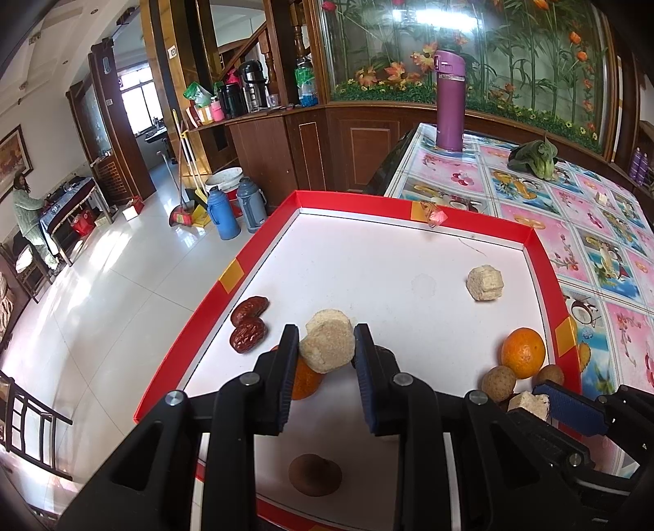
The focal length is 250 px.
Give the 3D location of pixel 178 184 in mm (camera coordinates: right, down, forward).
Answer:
(-1386, -809, 2009)

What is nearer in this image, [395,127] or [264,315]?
[264,315]

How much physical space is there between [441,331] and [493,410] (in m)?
0.103

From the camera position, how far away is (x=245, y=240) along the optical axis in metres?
1.562

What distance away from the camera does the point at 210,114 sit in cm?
131.4

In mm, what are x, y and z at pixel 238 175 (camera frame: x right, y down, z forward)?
(-587, -641, 1564)

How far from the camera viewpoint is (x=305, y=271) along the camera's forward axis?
0.697 feet

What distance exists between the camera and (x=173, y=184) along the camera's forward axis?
276.7cm

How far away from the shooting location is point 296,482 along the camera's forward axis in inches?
3.37

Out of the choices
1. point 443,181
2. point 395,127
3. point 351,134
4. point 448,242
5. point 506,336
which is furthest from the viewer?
point 351,134

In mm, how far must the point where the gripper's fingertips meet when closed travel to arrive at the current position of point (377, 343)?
45

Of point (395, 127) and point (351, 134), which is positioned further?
point (351, 134)

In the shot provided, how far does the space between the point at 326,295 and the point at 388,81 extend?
1.345m

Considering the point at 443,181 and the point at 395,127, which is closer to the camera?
the point at 443,181

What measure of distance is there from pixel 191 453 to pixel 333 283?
16.0 centimetres

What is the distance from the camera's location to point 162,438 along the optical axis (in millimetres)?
46

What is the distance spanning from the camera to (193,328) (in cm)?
15.6

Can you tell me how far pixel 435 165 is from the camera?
380 millimetres

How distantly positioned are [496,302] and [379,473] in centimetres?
15.0

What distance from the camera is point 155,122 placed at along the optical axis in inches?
127.37

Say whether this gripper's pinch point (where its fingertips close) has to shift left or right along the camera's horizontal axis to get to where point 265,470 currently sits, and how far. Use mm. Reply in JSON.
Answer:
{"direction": "left", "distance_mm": 32}

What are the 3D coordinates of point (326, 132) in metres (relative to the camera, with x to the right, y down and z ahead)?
(0.011, -0.798, 1.316)

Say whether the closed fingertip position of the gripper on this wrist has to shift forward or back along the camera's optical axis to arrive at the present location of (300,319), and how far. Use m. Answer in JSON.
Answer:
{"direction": "forward", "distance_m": 0.047}

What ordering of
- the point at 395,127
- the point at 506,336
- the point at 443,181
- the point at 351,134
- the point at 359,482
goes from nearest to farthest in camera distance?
the point at 359,482, the point at 506,336, the point at 443,181, the point at 395,127, the point at 351,134

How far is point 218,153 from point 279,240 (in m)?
1.915

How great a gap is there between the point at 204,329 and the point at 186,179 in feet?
7.085

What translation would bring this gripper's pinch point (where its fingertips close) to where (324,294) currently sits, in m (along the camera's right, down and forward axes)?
(0.000, -0.015, 0.061)
